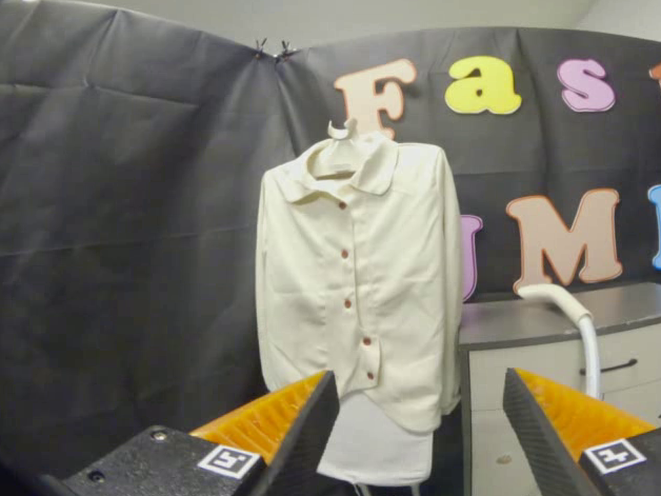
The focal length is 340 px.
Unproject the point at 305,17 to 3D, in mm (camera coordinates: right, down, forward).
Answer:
(-192, -1085, 1141)

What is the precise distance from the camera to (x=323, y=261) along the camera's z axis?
65.3cm

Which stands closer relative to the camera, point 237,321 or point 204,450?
point 204,450

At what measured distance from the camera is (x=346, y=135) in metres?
0.68

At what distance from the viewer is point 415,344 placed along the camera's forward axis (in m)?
0.56

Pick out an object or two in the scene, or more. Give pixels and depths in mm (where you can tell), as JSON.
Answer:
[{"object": "black cloth wall", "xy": [94, 214]}, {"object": "hanger", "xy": [345, 136]}, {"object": "white cloth", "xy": [376, 451], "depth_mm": 545}, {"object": "grey drawer cabinet", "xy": [516, 399]}, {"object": "cream button-up shirt", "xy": [359, 288], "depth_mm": 618}]

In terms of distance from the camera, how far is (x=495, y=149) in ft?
2.83

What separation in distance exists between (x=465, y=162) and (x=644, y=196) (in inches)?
23.01

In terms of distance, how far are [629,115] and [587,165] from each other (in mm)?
284

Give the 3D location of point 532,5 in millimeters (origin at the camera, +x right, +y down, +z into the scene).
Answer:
(801, -1292, 985)

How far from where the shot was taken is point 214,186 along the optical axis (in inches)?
34.00

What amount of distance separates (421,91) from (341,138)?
17.94 inches

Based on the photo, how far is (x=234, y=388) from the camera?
793mm

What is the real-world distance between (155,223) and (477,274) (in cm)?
85.6

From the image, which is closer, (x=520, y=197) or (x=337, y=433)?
(x=337, y=433)

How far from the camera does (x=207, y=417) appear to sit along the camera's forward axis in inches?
28.48

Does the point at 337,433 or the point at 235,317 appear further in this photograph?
the point at 235,317

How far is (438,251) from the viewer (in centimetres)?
57.1
